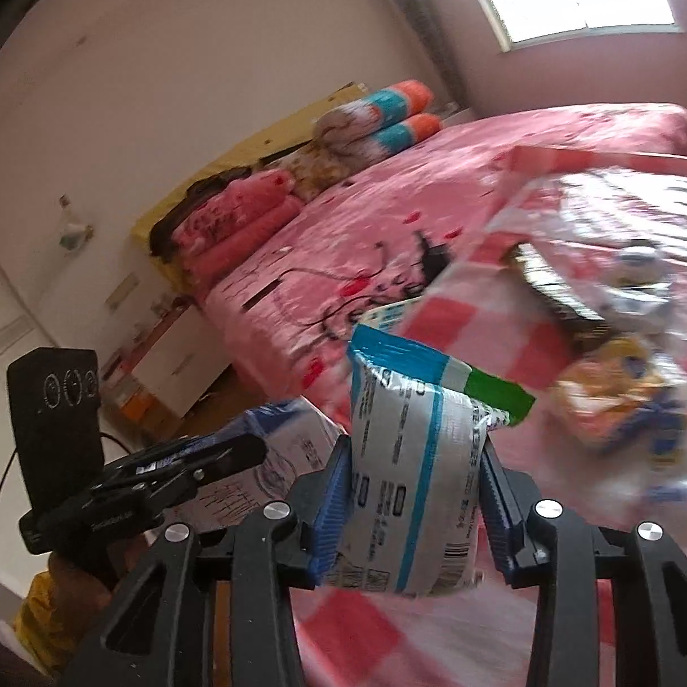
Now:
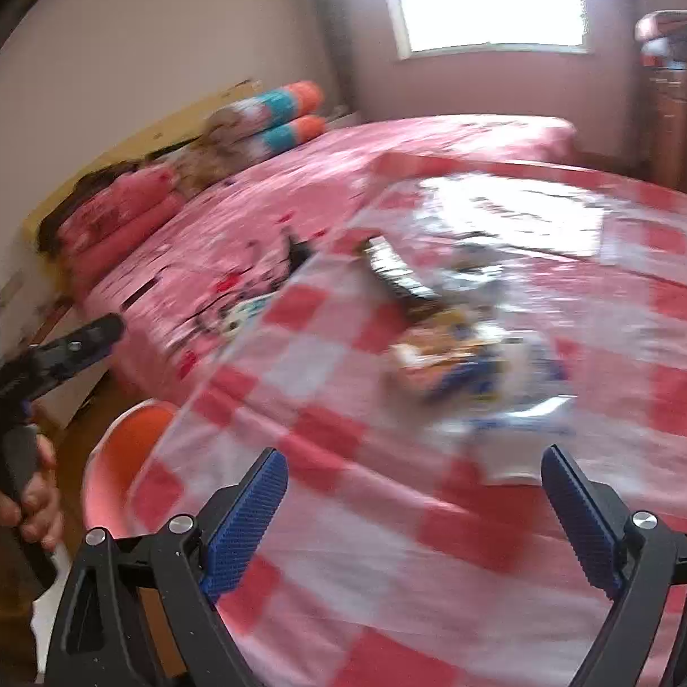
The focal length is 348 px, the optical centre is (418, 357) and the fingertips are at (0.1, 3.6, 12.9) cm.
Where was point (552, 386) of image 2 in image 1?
out of view
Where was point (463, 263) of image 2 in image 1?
[628, 278]
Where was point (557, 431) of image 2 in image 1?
out of view
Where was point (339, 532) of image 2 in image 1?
[476, 603]
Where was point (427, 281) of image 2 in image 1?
[589, 300]
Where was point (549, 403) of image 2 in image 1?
out of view
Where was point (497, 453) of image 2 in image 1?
[676, 529]
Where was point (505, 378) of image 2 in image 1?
out of view
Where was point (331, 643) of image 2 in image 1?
out of view
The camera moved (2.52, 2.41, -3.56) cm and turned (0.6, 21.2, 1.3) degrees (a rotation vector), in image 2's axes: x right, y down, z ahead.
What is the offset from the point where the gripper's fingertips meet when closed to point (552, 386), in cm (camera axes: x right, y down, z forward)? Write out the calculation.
Match in image 1: out of view, so can't triangulate
Estimated depth: about 18.3 cm
Right of the camera: about 7.5 cm
Down from the camera: about 1.6 cm
Offset = (right, down, depth) - fingertips = (7.5, 1.6, 18.3) - (0.1, 3.6, 12.9) = (7.4, -2.0, 5.4) cm
Between the fingers? no
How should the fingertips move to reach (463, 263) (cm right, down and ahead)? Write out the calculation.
Match in image 1: (628, 278)
Lens distortion: too large to triangulate
Estimated depth: about 29.3 cm
Right of the camera: about 4.0 cm
Down from the camera: about -8.1 cm
Offset = (right, down, depth) - fingertips = (4.0, -8.1, 29.3) - (0.1, 3.6, 12.9) = (3.9, -11.7, 16.4) cm
Between the fingers? no
